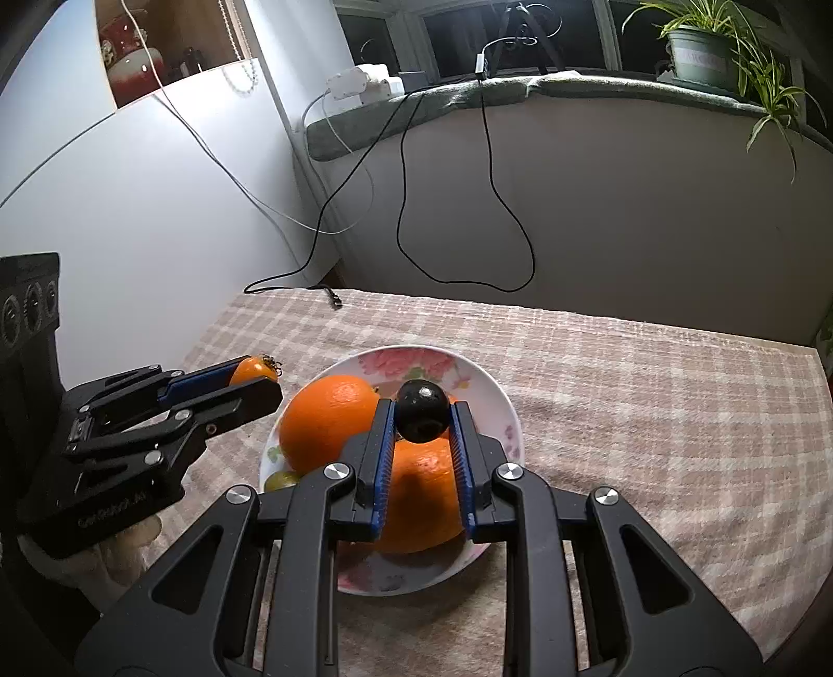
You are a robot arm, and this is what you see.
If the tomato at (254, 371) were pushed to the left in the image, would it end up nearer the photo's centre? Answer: no
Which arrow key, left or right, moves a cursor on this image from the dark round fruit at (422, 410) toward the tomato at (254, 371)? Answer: left
